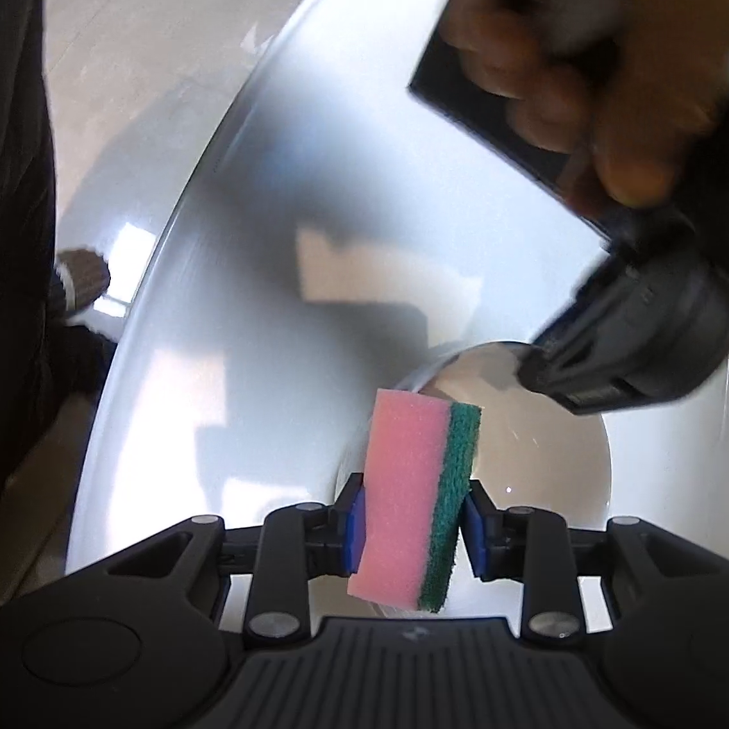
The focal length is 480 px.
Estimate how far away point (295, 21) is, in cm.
21.5
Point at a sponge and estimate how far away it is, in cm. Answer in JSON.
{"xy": [416, 497], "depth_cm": 12.3}
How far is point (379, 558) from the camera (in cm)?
12.4
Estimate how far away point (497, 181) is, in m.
0.282
